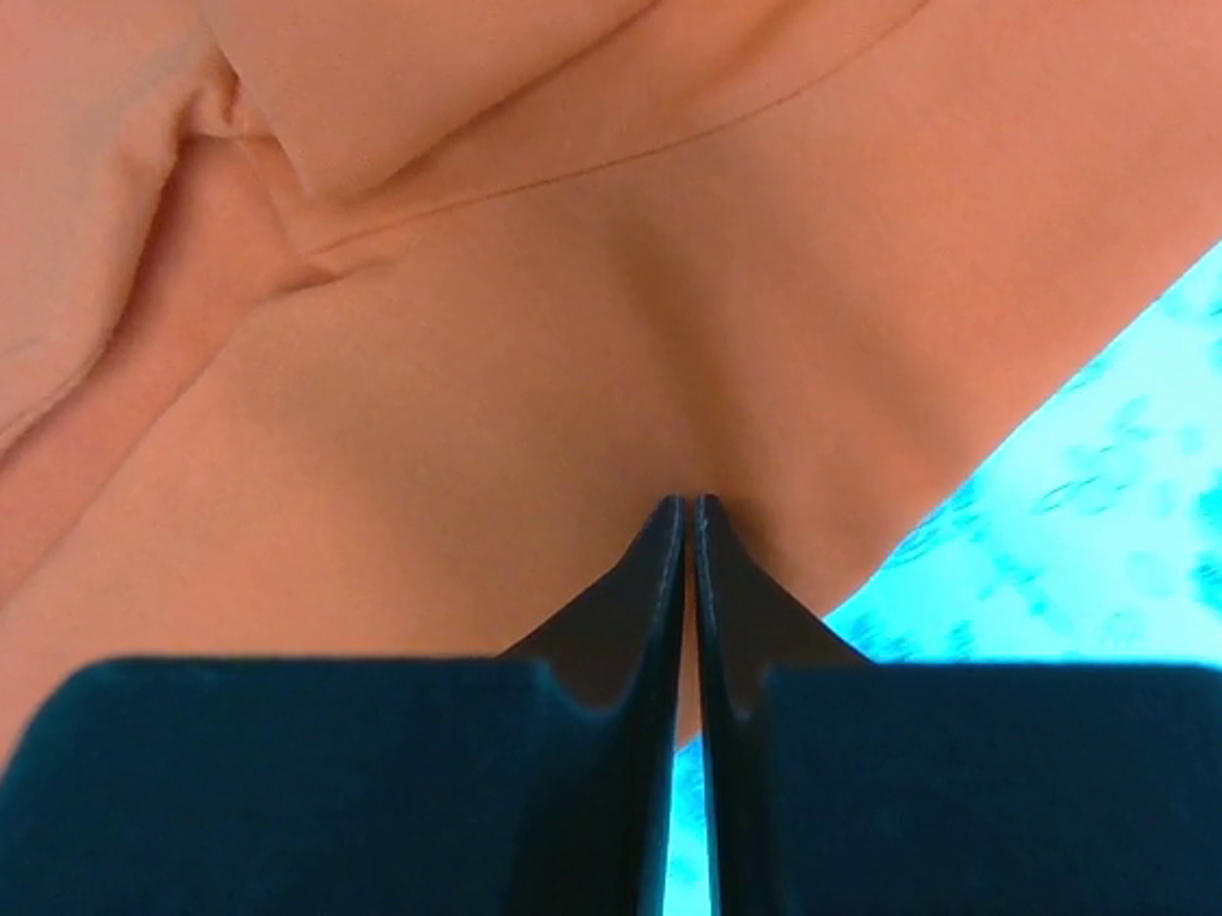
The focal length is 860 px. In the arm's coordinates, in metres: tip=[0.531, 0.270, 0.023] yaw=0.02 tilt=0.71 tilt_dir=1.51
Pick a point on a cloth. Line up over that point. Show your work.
Cloth: at (462, 214)
Spot straight below the gripper: (688, 513)
Error right in the picture ≈ -0.037 m
Error up in the picture ≈ 0.051 m
Picture right, in the arm's axes = (cos(yaw), sin(yaw)) = (cos(0.02), sin(0.02)) = (1.000, 0.020)
Picture up, in the arm's axes = (-sin(yaw), cos(yaw)) = (-0.020, 1.000)
Move = error right · picture right + error up · picture up = -0.037 · (1.000, 0.020) + 0.051 · (-0.020, 1.000) = (-0.038, 0.050) m
New position = tip + move = (0.531, 0.270) + (-0.038, 0.050) = (0.493, 0.320) m
Length of the move = √((-0.038)² + 0.050²) = 0.063 m
Lined up to begin with (within 0.02 m)? 0.063 ≥ 0.02, so no
